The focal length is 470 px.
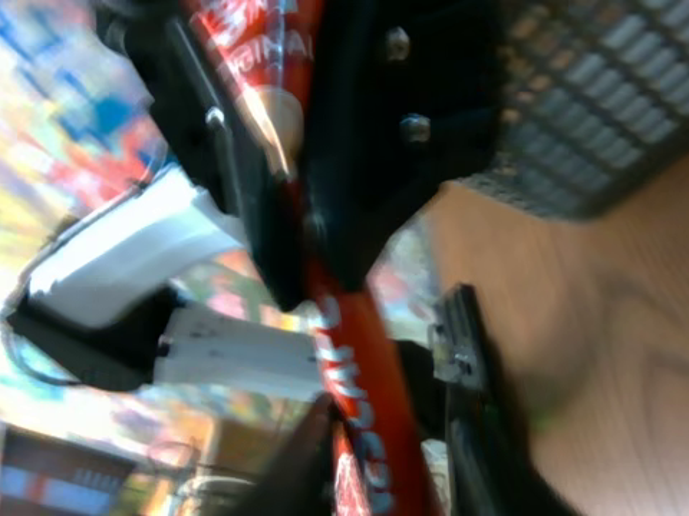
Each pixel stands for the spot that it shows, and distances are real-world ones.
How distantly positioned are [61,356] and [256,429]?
1.397m

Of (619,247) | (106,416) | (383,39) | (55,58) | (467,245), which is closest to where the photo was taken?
(383,39)

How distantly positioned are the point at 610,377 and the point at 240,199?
437mm

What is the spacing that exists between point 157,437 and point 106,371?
1543 mm

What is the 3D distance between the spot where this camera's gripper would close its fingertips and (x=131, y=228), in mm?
241

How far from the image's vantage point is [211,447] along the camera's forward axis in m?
1.505

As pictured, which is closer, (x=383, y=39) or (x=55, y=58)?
(x=383, y=39)

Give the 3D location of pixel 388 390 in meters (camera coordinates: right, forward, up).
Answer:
(0.008, 0.086, -0.024)

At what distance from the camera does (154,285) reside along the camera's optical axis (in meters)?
0.322

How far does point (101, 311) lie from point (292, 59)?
302mm

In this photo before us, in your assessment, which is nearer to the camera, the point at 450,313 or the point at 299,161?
the point at 299,161

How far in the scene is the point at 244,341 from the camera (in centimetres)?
41.4

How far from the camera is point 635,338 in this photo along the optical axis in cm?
40.5

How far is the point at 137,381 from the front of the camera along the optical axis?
383mm

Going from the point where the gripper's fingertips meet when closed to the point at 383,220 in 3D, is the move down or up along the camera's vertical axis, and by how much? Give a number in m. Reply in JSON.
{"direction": "up", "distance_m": 0.043}

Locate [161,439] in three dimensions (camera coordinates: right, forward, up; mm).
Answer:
(-657, 1733, -656)

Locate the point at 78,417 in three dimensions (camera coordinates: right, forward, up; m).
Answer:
(-0.900, 1.647, -0.543)

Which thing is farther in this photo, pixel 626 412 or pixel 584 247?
pixel 584 247

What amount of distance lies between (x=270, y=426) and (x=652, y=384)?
1.446 m

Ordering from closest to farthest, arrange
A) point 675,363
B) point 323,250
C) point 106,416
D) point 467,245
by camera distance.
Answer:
point 323,250
point 675,363
point 467,245
point 106,416

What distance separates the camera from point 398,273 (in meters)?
1.157

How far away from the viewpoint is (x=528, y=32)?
33.9cm

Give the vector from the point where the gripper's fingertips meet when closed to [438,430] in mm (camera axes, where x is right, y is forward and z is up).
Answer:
(89, 372, -141)

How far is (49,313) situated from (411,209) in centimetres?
31.4

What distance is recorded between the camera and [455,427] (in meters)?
0.079

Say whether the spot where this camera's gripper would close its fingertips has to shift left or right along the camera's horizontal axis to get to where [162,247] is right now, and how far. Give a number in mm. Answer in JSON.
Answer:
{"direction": "left", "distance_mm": 118}

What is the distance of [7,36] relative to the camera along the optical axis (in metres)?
0.813
